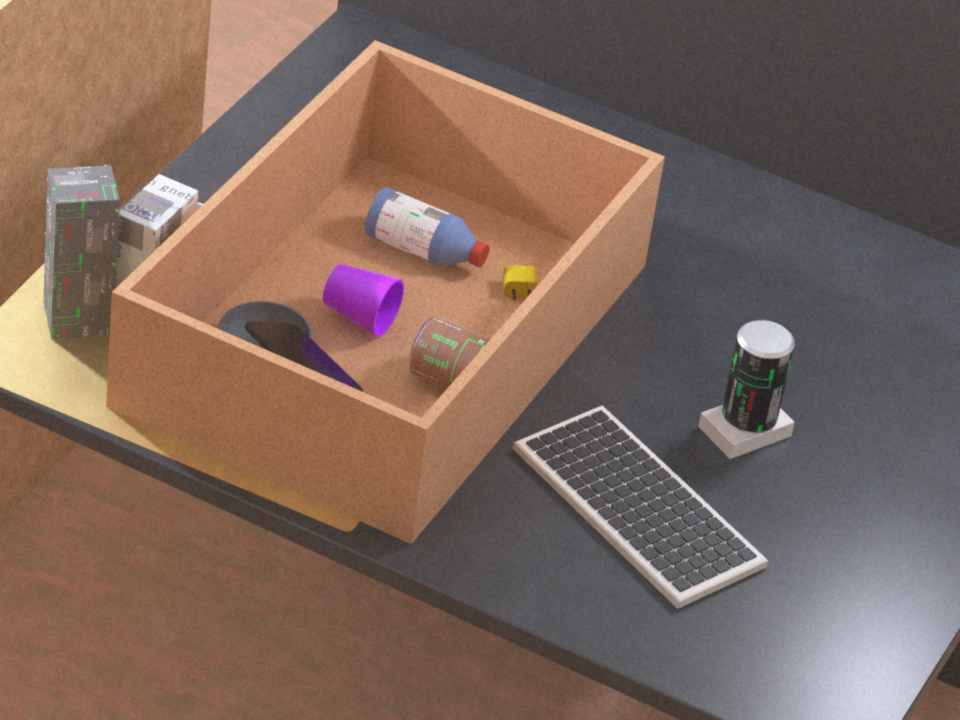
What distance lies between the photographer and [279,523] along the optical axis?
379.5 centimetres

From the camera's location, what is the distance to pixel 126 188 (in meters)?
4.701

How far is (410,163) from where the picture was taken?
14.030 ft

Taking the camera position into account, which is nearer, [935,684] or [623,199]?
[623,199]

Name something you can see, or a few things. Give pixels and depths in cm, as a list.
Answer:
- can (758, 376): 389.1 cm
- bottle (423, 230): 411.9 cm

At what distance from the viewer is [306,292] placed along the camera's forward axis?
4.088 m

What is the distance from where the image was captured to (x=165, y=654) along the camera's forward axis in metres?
4.594

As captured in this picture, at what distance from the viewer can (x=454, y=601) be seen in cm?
372.7

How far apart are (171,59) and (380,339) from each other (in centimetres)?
80.2

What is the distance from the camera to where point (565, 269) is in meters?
3.907

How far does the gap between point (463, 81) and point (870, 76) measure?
0.507 meters

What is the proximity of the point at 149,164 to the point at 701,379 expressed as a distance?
104.0 cm

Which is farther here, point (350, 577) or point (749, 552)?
point (350, 577)

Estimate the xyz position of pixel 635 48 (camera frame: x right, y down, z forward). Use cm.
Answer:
(20.0, -40.0, 437.7)

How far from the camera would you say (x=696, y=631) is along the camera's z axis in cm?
372.4

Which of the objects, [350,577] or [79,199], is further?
[350,577]

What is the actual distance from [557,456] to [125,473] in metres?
1.134

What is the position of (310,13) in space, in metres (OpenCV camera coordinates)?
(-0.287, -0.587, 5.779)
